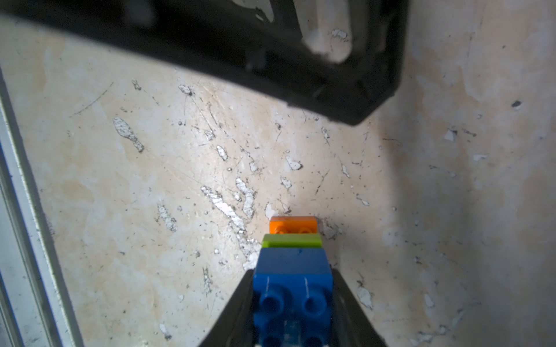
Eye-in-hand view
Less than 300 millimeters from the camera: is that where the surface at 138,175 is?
Yep.

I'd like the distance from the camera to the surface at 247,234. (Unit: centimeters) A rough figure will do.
About 14 centimeters.

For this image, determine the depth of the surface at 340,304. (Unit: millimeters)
Estimated at 70 millimeters.

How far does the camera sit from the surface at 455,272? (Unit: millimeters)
Maybe 137 millimeters.

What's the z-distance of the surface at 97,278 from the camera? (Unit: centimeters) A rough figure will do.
Its depth is about 15 centimeters.

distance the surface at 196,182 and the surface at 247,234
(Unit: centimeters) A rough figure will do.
Somewhere around 5 centimeters.

